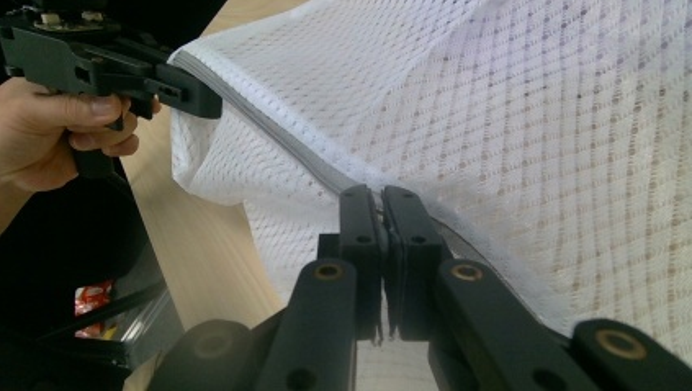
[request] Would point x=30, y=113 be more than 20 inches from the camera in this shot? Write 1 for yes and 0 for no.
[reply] 0
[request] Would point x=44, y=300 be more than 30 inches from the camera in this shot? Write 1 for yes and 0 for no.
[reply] 1
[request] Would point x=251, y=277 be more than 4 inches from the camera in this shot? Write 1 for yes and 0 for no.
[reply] 1
